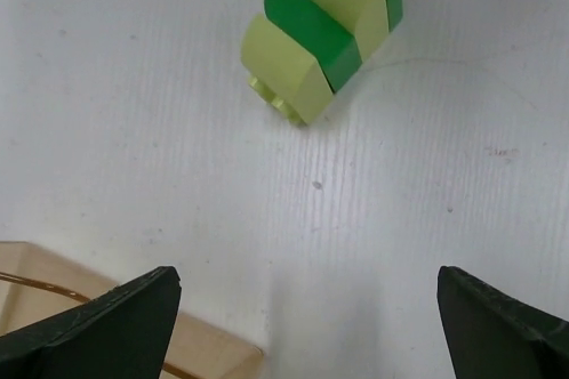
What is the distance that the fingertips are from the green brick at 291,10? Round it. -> Approx. 11 centimetres
